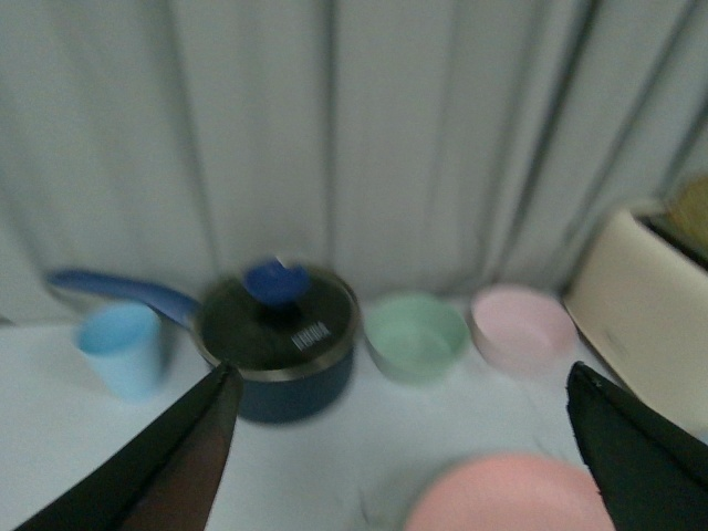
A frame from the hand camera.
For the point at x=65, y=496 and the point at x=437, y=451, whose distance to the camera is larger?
Probably the point at x=437, y=451.
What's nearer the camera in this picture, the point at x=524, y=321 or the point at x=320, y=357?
I'd say the point at x=320, y=357.
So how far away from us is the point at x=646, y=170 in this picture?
It's about 47.5 cm away.
